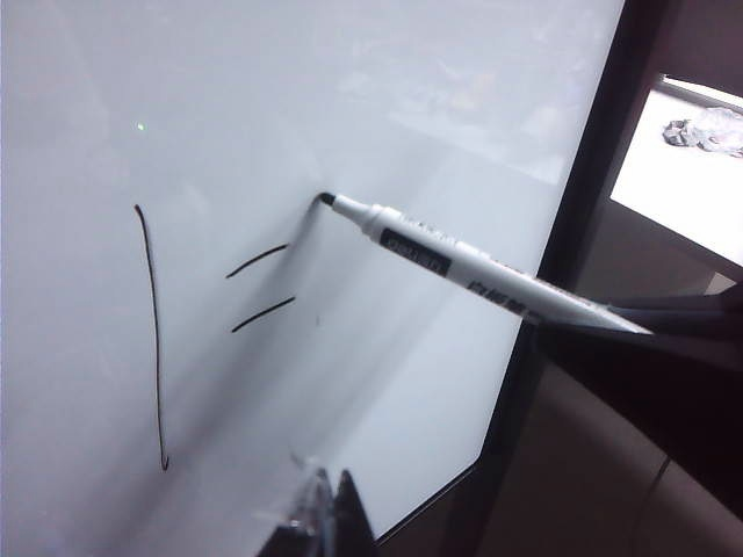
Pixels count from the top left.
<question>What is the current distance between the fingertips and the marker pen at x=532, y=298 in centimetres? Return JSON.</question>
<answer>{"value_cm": 11.0}</answer>
